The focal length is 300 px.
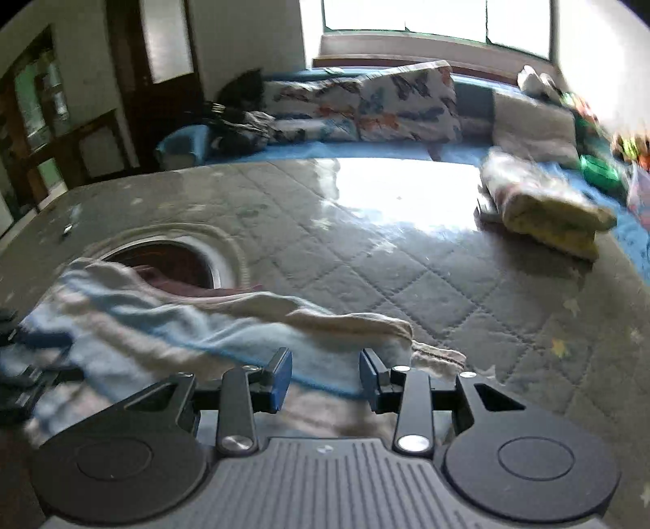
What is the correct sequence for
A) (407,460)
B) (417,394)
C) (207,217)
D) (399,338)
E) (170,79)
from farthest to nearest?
(170,79) > (207,217) > (399,338) > (417,394) > (407,460)

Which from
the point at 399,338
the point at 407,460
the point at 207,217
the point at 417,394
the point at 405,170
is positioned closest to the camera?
the point at 407,460

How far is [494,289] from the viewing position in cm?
25.0

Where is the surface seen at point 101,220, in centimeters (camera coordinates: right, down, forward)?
(-39.7, -10.9, 42.4)

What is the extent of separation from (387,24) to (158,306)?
2323 mm

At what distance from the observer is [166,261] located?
312 mm

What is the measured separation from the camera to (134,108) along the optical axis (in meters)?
1.811

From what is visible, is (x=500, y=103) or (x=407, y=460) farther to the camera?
(x=500, y=103)

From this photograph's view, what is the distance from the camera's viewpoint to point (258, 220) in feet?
1.177

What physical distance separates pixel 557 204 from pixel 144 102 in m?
2.644

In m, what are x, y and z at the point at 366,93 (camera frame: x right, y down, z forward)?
(0.196, -0.871, 1.207)

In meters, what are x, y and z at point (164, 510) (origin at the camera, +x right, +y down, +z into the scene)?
(-0.024, 0.035, 0.031)

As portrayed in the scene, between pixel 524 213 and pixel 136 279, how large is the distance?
0.413 meters

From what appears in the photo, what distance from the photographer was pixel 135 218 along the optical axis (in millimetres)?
405

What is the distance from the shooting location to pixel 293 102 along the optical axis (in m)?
1.347

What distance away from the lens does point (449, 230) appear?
1.055 feet

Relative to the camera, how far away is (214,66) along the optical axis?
149.2 cm

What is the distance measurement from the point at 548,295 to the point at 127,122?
9.288 feet

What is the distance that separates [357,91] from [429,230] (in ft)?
3.981

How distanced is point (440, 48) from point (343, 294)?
215.4cm

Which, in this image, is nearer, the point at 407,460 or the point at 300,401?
the point at 407,460

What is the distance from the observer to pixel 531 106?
108.2cm
